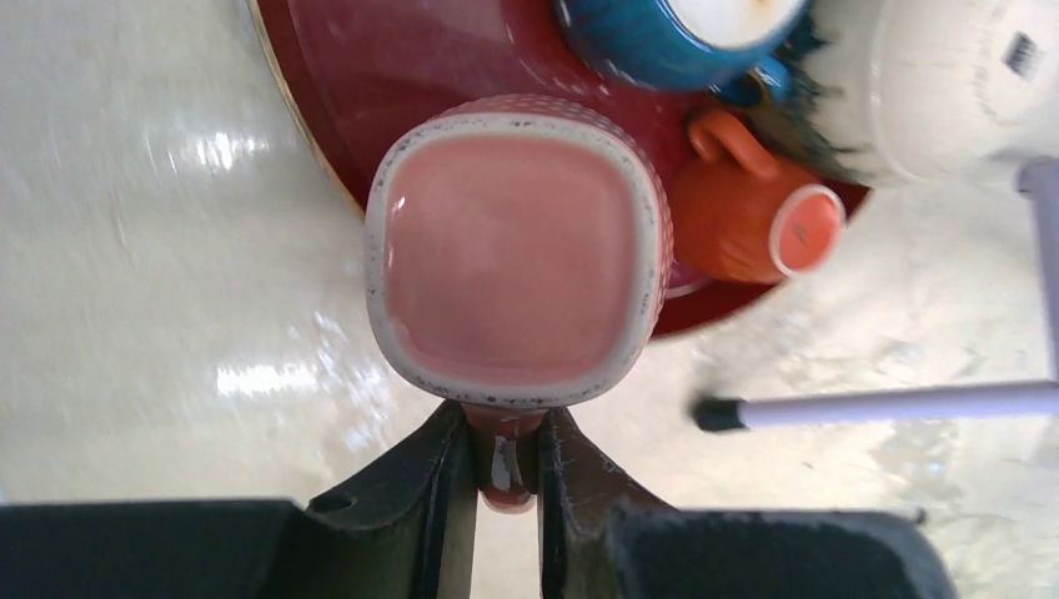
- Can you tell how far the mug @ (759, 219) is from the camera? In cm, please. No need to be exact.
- I'd estimate 21 centimetres.
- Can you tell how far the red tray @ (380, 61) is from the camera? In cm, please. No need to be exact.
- I'd estimate 19 centimetres.
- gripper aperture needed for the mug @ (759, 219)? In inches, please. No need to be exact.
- 3 inches, roughly.
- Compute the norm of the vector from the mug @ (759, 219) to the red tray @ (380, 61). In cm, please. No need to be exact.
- About 16 centimetres.
